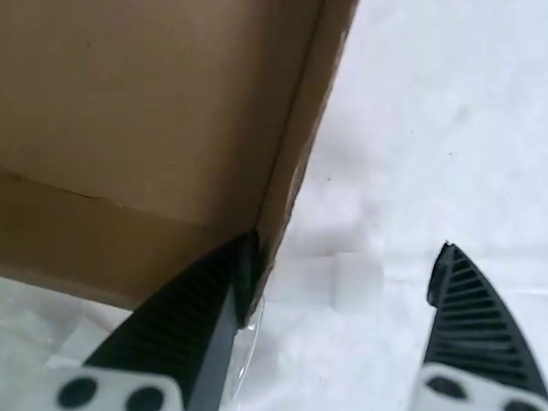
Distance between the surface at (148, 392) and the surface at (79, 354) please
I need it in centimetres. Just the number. 12.7
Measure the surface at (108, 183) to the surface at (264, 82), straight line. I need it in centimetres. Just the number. 6.8
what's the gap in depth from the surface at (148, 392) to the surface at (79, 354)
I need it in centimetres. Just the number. 10.7
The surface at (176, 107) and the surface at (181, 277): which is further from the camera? surface at (176, 107)
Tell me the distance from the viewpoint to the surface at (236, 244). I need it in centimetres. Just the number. 12.9
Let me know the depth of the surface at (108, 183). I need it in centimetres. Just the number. 15.6
